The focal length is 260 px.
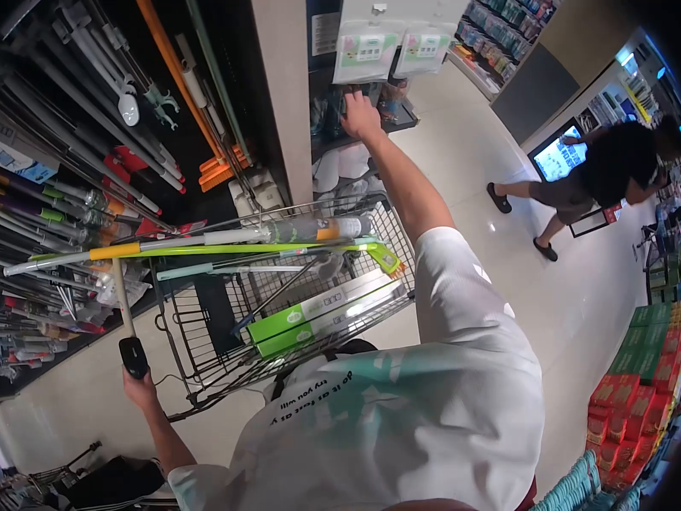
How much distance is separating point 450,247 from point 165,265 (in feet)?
2.32

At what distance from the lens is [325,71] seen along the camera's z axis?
18.90 inches

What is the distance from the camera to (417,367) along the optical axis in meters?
0.26

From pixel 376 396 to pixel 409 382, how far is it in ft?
0.17

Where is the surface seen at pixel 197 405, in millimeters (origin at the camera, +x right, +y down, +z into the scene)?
(-367, 391, 525)

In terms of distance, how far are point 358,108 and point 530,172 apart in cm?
223.8

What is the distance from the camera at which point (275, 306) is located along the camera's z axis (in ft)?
3.41

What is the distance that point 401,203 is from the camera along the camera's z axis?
0.39 meters

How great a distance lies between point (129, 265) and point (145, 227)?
0.615 feet

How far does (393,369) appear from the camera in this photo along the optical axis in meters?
0.30

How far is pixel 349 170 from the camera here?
3.258 ft

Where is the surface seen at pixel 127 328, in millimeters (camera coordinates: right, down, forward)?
(-546, 185, 489)

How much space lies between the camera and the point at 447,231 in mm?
321

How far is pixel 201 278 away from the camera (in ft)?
2.49

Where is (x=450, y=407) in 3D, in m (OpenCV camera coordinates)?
(0.105, 0.138, 0.196)

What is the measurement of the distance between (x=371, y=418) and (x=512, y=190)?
195.2 cm

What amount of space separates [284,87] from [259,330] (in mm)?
713

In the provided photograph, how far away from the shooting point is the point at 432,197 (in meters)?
0.36
